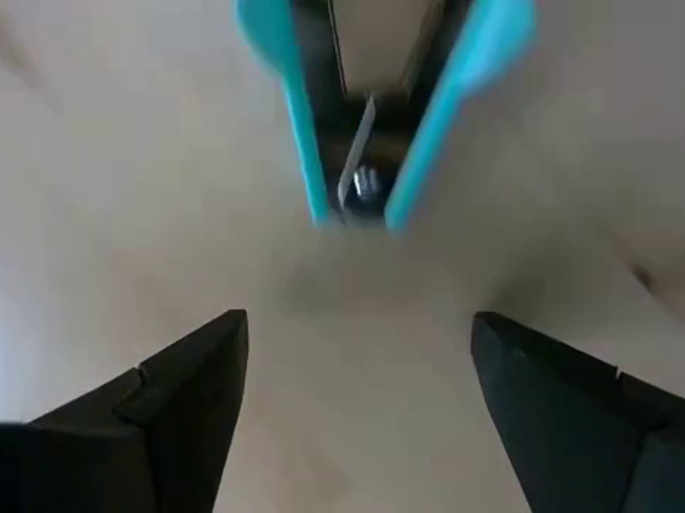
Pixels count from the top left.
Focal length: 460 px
**Question:** Pick the nearer of the surface at (572, 488) and the surface at (4, 74). Tell me briefly.
**Answer:** Looks like the surface at (572, 488).

**Question:** What's the as-the-crow-flies distance from the teal remover @ (381, 106) to the surface at (657, 79)? Tell me briefly.
**Answer:** Just about 61 mm.

**Question:** From the camera, how far is the surface at (657, 79)? Tell me briefly.
**Answer:** Around 104 mm.

**Question:** Which is closest to the camera between the surface at (219, 32) and the surface at (40, 375)? Tell me briefly.
**Answer:** Should be the surface at (219, 32).

**Question:** What's the spatial distance between the surface at (70, 221) and the surface at (40, 375)? Tell me briefly.
**Answer:** 49 mm or so.

**Question:** Which has the larger depth value, the surface at (518, 334) or the surface at (70, 221)? Answer in a sentence.
**Answer:** I'd go with the surface at (70, 221).

**Question:** Say the depth of the teal remover @ (381, 106). Tell me briefly.
**Answer:** About 97 mm.

